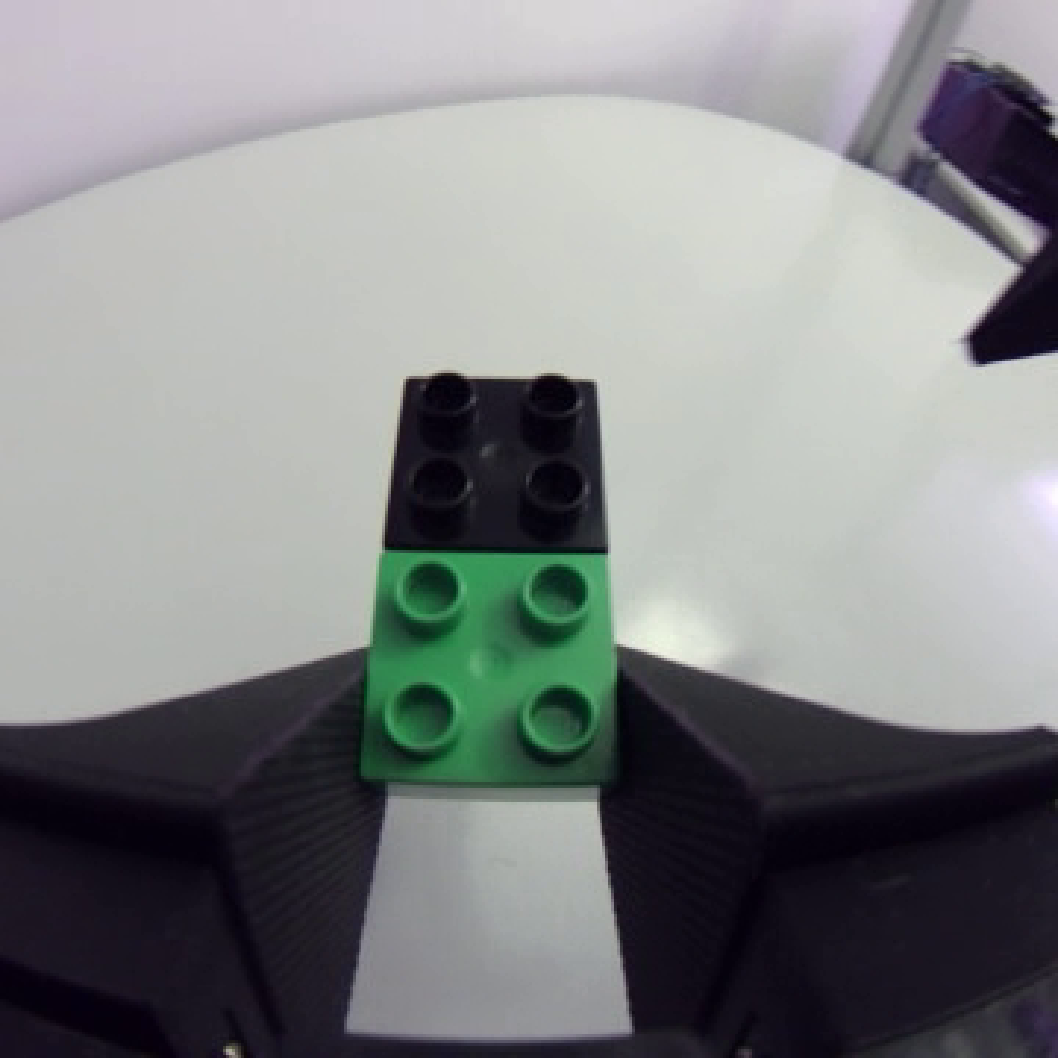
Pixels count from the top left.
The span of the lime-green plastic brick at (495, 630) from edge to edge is 3.3 centimetres.
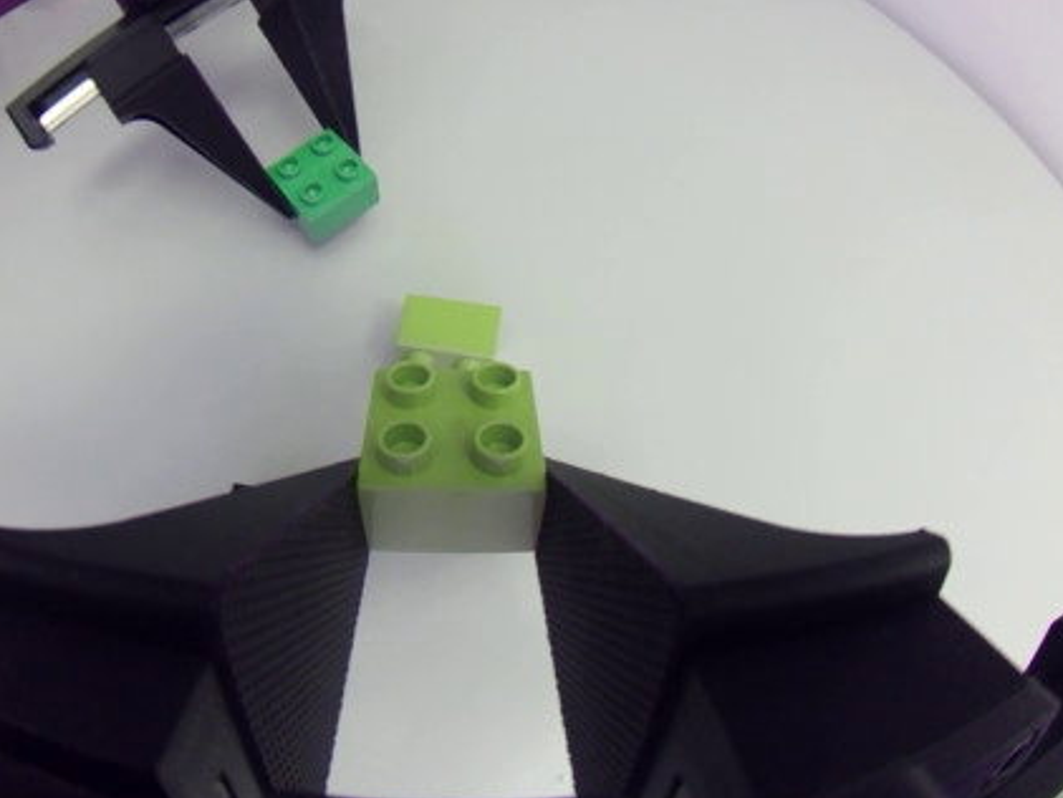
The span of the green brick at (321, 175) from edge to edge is 3.1 centimetres.
